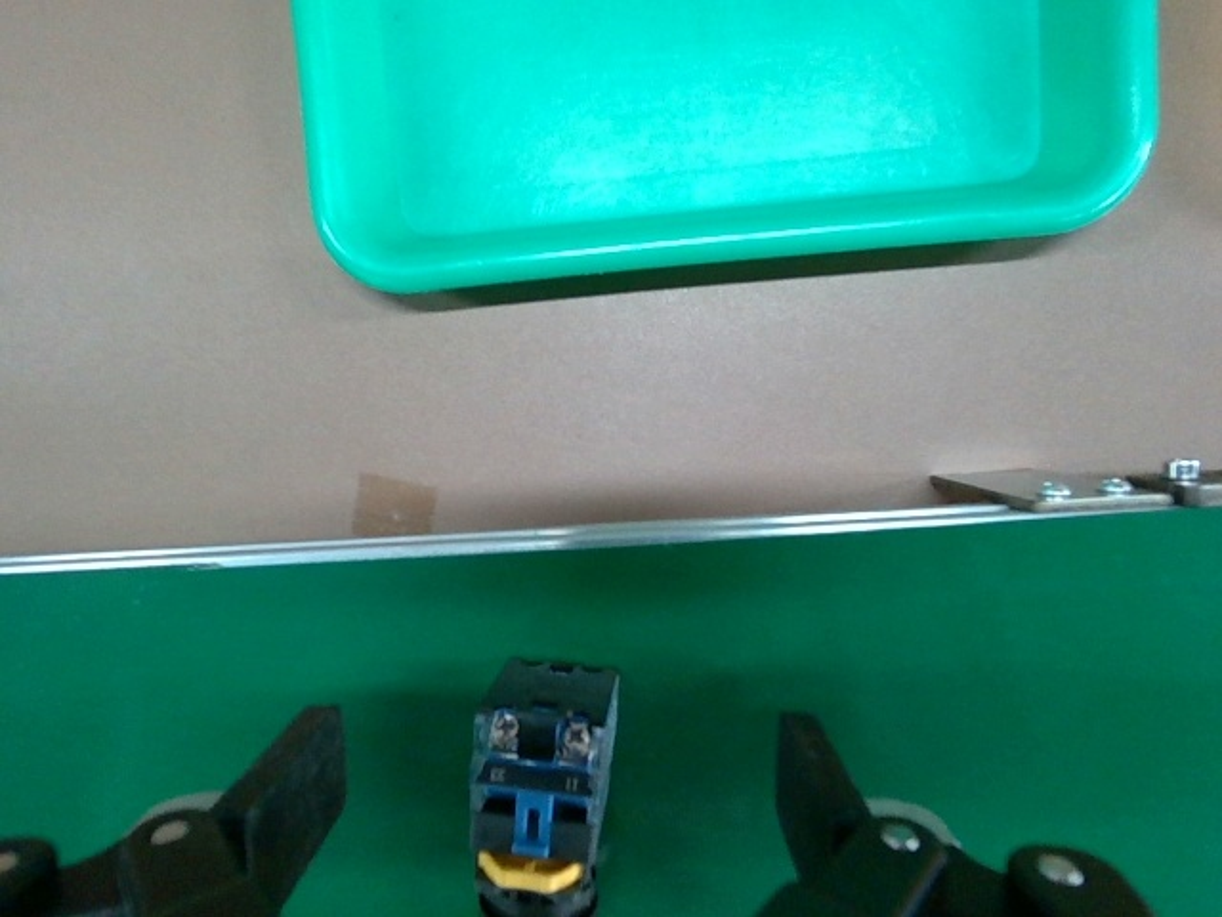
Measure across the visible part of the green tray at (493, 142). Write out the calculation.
Physical span ≈ 25.2 cm
Edge pixels: (308, 146), (1150, 146)
Span in pixels = 1150 - 308 = 842 px
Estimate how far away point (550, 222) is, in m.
0.249
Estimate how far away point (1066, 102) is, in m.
0.225
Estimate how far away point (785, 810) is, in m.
0.138
